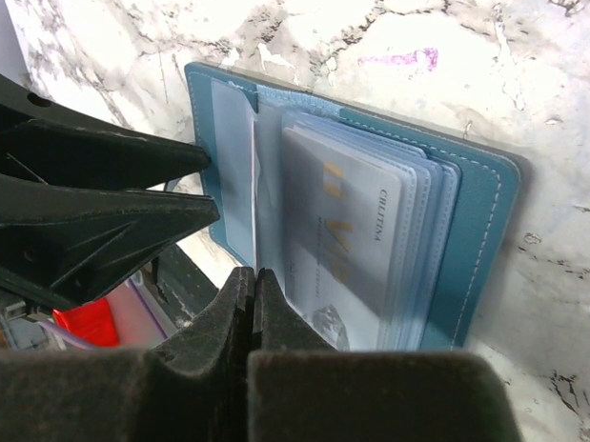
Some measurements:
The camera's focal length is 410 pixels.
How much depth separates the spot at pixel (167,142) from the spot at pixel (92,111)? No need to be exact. Roughly 17cm.
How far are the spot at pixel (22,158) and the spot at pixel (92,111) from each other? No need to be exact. My estimate is 21cm.
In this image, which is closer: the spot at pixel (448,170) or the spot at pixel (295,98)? Should be the spot at pixel (448,170).
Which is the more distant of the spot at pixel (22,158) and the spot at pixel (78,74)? Looks like the spot at pixel (78,74).
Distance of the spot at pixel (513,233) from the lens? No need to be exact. It's roughly 11cm from the lens.
